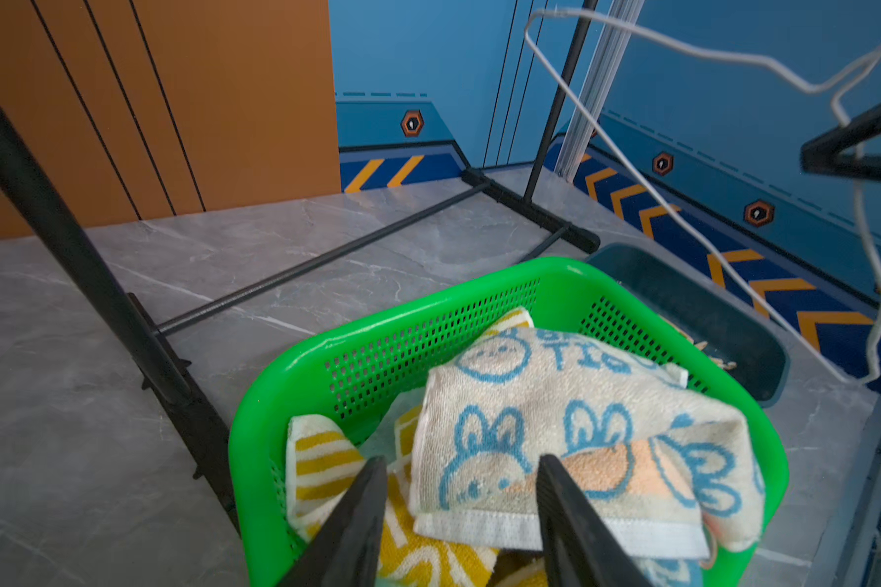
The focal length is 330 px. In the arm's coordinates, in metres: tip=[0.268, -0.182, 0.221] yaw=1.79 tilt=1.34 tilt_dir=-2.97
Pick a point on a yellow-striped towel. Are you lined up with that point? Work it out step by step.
Yellow-striped towel: pixel (420, 561)
Where the gripper would land if it went straight down: (418, 575)
Error right in the picture ~ 0.000 m
Error up in the picture ~ 0.005 m
Picture right, in the arm's axes = (cos(yaw), sin(yaw)) = (cos(1.79), sin(1.79)) = (-0.217, 0.976)
Picture up, in the arm's axes = (-sin(yaw), cos(yaw)) = (-0.976, -0.217)
Move = error right * picture right + error up * picture up = 0.000 * (-0.217, 0.976) + 0.005 * (-0.976, -0.217) = (-0.005, -0.001) m
Target = tip + move = (0.268, -0.182) + (-0.005, -0.001) = (0.263, -0.183) m
Distance to move = sqrt((-0.005)**2 + (-0.001)**2) = 0.005 m
Lined up (within 0.02 m)? 0.005 < 0.02, so yes
